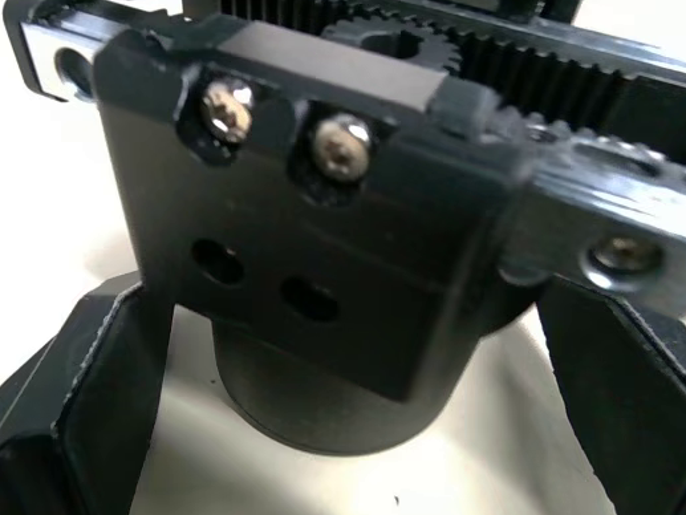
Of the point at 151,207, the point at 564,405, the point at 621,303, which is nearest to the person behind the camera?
the point at 151,207

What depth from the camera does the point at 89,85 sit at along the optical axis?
0.194ft

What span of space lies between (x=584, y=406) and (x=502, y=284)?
0.043 metres

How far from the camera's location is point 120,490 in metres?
0.069

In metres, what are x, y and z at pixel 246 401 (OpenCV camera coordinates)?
(-0.016, 0.024, 0.087)

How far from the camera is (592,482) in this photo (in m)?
0.089

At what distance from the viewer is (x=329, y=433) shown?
83 mm

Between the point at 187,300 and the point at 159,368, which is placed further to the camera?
the point at 159,368

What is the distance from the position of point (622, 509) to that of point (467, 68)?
0.208 feet

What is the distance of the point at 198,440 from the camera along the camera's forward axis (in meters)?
0.086

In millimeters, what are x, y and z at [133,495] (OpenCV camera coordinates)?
(-31, 35, 75)

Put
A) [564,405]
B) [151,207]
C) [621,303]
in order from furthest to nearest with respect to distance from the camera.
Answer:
[564,405]
[621,303]
[151,207]

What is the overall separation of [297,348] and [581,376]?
51 millimetres

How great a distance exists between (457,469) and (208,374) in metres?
0.046

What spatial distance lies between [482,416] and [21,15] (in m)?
0.093

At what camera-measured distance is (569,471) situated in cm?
9.0

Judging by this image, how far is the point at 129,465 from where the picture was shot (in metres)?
0.073

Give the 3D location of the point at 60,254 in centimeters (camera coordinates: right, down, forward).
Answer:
(-6.1, -0.1, 10.8)

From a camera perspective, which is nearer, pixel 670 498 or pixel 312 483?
pixel 670 498

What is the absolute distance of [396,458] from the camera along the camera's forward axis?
0.089 meters

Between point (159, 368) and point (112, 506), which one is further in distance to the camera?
point (159, 368)

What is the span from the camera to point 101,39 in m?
0.055

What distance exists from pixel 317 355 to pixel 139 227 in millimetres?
24
